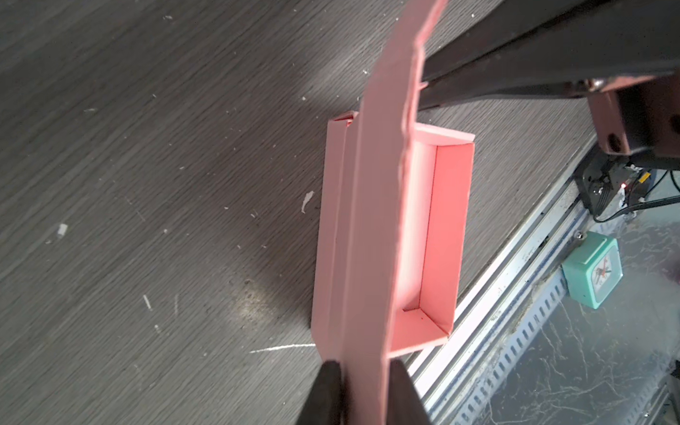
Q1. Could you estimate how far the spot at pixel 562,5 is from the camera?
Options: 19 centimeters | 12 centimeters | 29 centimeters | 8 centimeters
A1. 8 centimeters

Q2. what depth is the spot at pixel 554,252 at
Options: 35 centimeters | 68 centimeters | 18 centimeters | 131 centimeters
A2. 35 centimeters

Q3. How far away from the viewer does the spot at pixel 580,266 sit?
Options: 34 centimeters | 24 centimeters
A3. 34 centimeters

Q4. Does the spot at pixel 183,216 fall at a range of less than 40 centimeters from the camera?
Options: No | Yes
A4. Yes

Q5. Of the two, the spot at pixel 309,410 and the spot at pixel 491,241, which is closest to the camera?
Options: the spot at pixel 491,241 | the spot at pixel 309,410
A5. the spot at pixel 309,410

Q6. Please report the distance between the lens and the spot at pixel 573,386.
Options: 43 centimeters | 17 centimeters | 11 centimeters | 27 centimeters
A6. 43 centimeters

